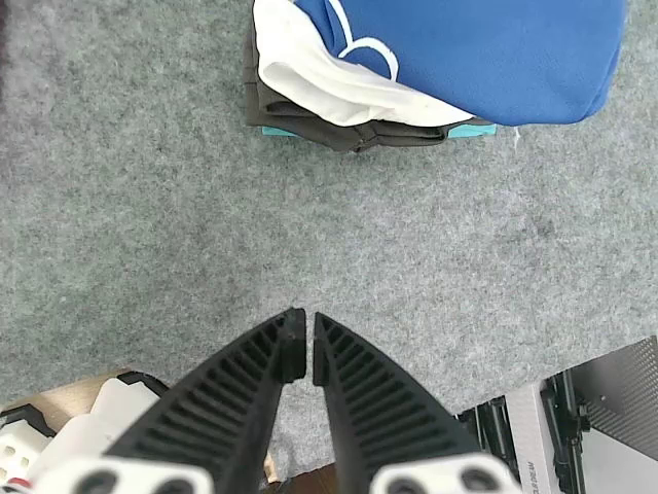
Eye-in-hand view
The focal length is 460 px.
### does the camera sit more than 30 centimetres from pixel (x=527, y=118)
nope

